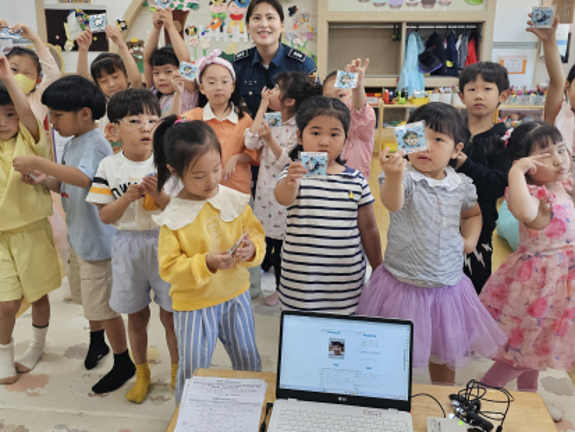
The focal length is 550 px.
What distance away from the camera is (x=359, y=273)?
1.88 meters

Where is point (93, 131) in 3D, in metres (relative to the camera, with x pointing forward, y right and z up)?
(2.14, -0.77, 0.33)

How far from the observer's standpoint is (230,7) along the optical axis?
594 cm

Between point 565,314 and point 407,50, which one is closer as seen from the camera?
point 565,314

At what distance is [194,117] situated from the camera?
2461 millimetres

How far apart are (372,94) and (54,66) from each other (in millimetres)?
4241

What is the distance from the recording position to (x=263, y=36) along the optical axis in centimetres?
255

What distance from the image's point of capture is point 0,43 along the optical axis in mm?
5631

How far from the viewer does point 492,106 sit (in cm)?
216

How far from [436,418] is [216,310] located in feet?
2.27

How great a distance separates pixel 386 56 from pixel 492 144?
4491mm

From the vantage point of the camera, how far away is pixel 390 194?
165 cm

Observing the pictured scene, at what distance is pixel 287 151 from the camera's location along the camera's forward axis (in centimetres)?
242

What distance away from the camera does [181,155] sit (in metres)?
1.54

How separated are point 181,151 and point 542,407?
1174mm

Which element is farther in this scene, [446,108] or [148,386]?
[148,386]

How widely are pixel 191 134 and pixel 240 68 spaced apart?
1.33 meters

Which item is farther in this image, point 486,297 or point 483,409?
point 486,297

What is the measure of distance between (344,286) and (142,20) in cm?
518

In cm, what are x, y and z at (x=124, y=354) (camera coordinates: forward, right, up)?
(235, -69, -58)

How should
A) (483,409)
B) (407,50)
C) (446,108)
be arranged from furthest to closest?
(407,50) > (446,108) > (483,409)

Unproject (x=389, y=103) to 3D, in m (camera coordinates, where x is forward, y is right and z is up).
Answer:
(5.94, 1.11, 1.23)

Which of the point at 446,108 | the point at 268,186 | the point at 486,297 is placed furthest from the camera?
the point at 268,186
